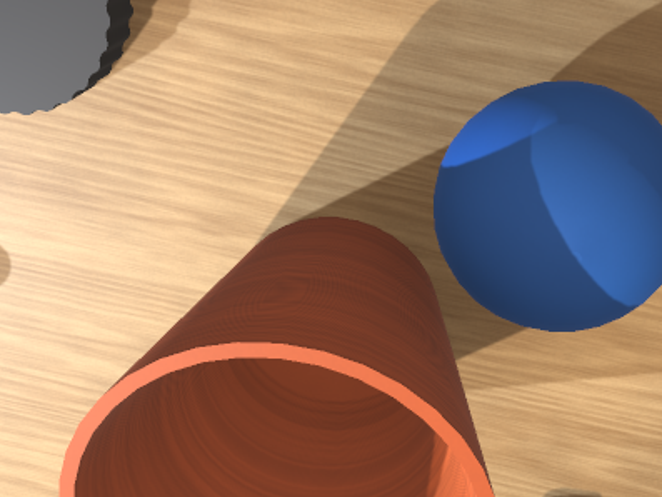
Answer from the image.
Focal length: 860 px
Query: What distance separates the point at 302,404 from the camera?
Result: Close to 25.0 centimetres.
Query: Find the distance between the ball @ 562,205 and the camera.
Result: Maybe 16.8 centimetres.
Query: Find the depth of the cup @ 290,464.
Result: That's 23.1 centimetres.
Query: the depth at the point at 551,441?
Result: 25.4 centimetres.
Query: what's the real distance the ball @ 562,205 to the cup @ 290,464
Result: Roughly 10.8 centimetres in a straight line.
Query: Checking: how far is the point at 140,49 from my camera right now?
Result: Close to 22.2 centimetres.
